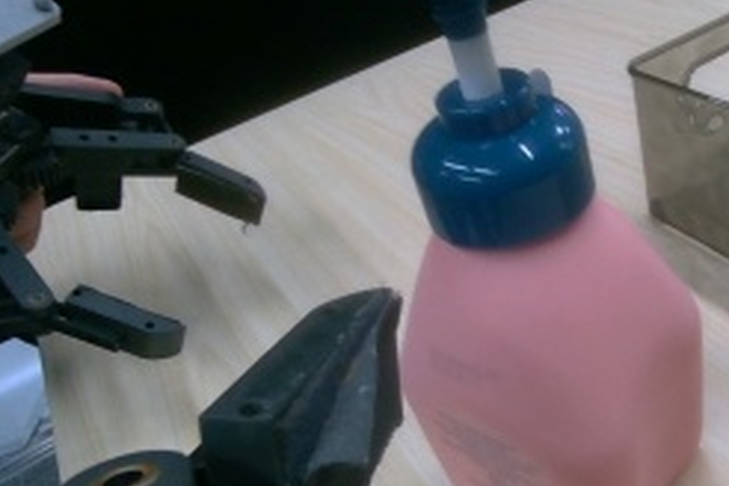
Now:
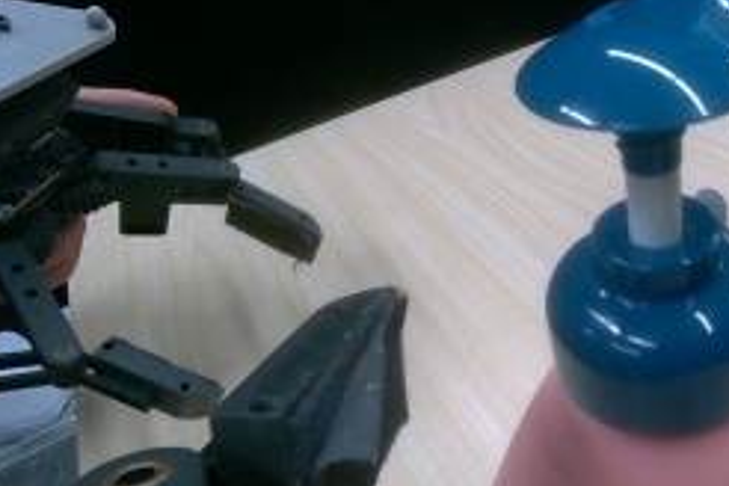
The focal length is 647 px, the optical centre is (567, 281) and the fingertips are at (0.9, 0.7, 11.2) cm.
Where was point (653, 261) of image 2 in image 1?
[481, 106]
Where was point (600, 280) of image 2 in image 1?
[449, 137]
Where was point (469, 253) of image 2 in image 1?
[405, 212]
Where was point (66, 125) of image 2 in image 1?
[19, 105]
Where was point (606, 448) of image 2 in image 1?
[471, 272]
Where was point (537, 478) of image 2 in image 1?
[428, 320]
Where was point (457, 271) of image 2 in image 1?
[394, 226]
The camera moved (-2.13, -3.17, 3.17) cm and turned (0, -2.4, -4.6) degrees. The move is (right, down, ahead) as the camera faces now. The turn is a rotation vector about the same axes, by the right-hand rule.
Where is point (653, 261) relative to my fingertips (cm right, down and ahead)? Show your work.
Match in image 1: (481, 106)
Lens distortion: small
Without the rotation = (481, 106) rotated by (0, 2.4, 4.6) degrees = (523, 102)
Parallax in y = 102 - 261 = -159 px
Pixels from centre = 102 - 281 = -179 px
Depth = (focal length * move down - pixels from centre * move ahead) / parallax = (647 * (-3.17) - (-179) * 3.17) / (-159) = (-2050.99 - (-567.43)) / (-159) = -1483.56 / (-159) = 9.3 cm
Right of the camera = (x - centre x) * depth / focal length = (653 - 567) * 9.3 / 647 = 1.2 cm
Down from the camera = (y - centre y) * depth / focal length = (261 - 281) * 9.3 / 647 = -0.3 cm
From the fingertips = (right, down, depth) - fingertips = (1.2, -0.3, 9.3) - (0.9, 0.7, 11.2) = (0.3, -1.0, -1.9) cm
If I closed now, would that point be between the fingertips? maybe
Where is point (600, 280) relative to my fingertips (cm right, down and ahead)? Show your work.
Match in image 1: (449, 137)
Lens distortion: small
Without the rotation = (449, 137) rotated by (0, 2.4, 4.6) degrees = (489, 130)
Parallax in y = 130 - 280 = -150 px
Pixels from centre = 130 - 281 = -151 px
Depth = (focal length * move down - pixels from centre * move ahead) / parallax = (647 * (-3.17) - (-151) * 3.17) / (-150) = (-2050.99 - (-478.67)) / (-150) = -1572.32 / (-150) = 10.5 cm
Right of the camera = (x - centre x) * depth / focal length = (600 - 567) * 10.5 / 647 = 0.5 cm
Down from the camera = (y - centre y) * depth / focal length = (280 - 281) * 10.5 / 647 = 0.0 cm
From the fingertips = (right, down, depth) - fingertips = (0.5, 0.0, 10.5) - (0.9, 0.7, 11.2) = (-0.4, -0.7, -0.7) cm
If I closed now, would that point be between the fingertips? yes
